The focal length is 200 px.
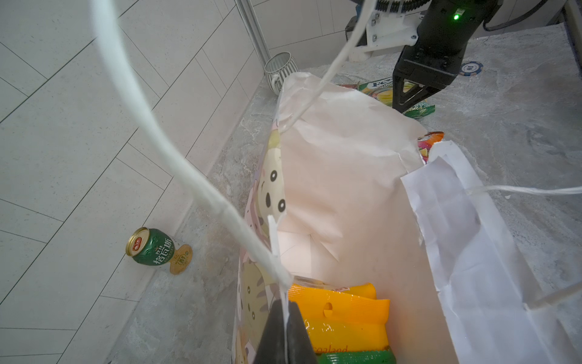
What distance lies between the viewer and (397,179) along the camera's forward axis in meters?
0.20

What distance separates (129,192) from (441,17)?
574 millimetres

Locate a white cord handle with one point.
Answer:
[176, 164]

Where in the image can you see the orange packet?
(343,321)

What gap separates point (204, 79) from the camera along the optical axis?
564 mm

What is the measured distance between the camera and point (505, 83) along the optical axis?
388 mm

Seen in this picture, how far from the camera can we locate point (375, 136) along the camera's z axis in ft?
0.67

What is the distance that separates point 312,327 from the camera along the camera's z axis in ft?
0.56

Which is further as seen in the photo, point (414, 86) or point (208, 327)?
point (208, 327)

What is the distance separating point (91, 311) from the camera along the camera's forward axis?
40.7 cm

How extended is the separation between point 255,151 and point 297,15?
1.388 feet

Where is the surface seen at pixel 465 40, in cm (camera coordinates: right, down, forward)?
(20.1, -15.6, 22.2)

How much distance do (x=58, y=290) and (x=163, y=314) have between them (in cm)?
18.3

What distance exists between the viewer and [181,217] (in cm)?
55.1

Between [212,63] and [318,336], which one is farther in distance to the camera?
[212,63]

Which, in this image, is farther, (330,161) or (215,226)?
(215,226)

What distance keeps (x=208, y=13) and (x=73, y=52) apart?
0.34 meters

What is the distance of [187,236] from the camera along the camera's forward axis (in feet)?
1.64

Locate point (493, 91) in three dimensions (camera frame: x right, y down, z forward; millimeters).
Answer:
(407, -182, 389)
